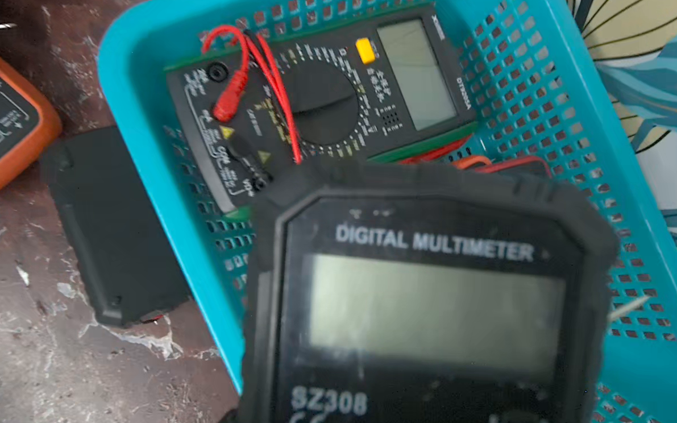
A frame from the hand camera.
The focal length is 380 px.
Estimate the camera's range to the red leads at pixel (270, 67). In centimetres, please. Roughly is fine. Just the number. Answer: 20
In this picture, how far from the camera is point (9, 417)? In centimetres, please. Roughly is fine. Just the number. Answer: 28
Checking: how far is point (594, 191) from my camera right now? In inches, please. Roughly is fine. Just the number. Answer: 10
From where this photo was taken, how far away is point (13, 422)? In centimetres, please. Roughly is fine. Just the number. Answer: 28
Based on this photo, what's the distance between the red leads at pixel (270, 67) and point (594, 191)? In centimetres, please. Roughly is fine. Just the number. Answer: 22
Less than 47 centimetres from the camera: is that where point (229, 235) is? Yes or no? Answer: yes
